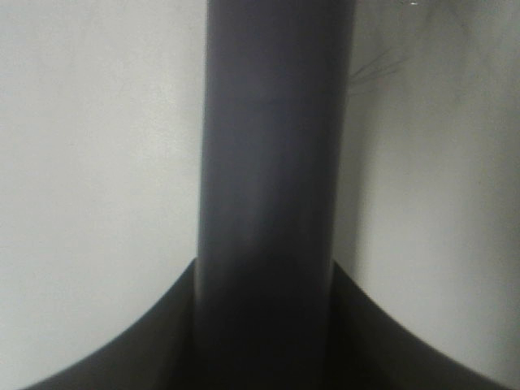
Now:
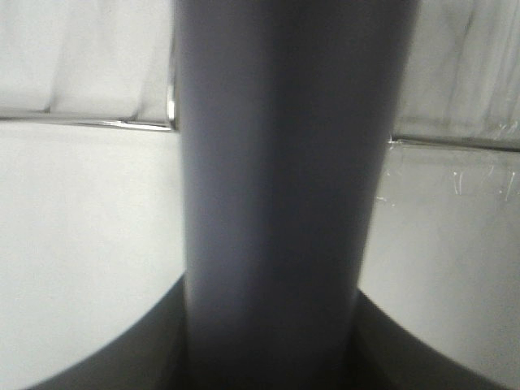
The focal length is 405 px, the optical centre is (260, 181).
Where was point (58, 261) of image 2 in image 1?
[63, 105]
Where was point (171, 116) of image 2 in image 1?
out of view
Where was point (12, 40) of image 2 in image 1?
out of view
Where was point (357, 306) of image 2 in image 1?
on the gripper
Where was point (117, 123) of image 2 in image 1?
out of view
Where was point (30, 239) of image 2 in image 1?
[32, 83]
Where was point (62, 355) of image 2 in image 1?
[84, 205]
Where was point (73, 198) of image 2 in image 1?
[67, 33]
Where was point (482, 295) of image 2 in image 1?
[505, 95]
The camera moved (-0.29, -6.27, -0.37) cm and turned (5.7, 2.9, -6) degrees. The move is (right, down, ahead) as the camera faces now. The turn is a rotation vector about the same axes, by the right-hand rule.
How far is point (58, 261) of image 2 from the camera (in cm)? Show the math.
Match in image 1: (63, 105)
Lens distortion: small
Without the rotation = (63, 105) rotated by (-5.7, -2.9, 6) degrees = (48, 123)
Shift in y = 123 − 261 = -138 px
Pixels from centre = 123 − 181 = -58 px
Depth = (focal length × move down − pixels from centre × move ahead) / shift = (405 × (-6.27) − (-58) × (-0.37)) / (-138) = (-2539.35 − 21.46) / (-138) = -2560.81 / (-138) = 18.6 cm
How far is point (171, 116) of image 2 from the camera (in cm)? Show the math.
Match in image 1: out of view, so can't triangulate
Depth ≈ 17.5 cm
